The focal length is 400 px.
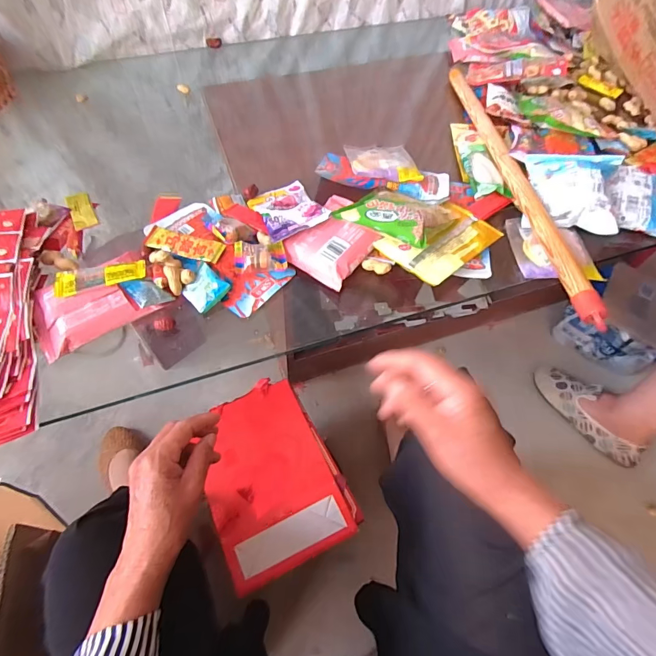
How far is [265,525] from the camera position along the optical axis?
606 millimetres

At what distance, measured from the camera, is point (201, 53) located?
2.693ft

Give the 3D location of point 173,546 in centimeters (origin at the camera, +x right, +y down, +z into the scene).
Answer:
(-13.1, 18.3, 33.8)

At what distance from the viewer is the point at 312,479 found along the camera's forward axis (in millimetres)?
632

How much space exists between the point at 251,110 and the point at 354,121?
29.8 cm

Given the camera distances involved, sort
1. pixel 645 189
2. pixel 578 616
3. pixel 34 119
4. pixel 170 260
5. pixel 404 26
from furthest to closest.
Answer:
pixel 404 26 > pixel 34 119 > pixel 645 189 > pixel 170 260 > pixel 578 616

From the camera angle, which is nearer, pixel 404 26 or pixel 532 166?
pixel 532 166

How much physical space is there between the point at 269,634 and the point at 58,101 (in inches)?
41.78

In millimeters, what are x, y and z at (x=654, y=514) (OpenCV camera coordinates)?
(649, 369, 848)

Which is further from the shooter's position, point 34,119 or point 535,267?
point 34,119

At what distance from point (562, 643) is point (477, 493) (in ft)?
0.36

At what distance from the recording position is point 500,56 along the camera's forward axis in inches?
31.54

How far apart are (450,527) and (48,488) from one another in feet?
2.73

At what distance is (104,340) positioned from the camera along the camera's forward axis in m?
0.91

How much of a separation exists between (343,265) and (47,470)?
78.4cm

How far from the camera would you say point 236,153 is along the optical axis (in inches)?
40.67

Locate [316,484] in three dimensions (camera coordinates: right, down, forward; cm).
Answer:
(-2.0, 24.1, 63.0)

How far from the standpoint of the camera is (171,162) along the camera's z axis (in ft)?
3.22

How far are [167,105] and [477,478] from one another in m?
0.97

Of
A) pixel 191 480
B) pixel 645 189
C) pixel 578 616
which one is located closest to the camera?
pixel 578 616

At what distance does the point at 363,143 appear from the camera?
45.00 inches

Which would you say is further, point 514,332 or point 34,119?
point 514,332

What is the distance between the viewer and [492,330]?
1042 mm
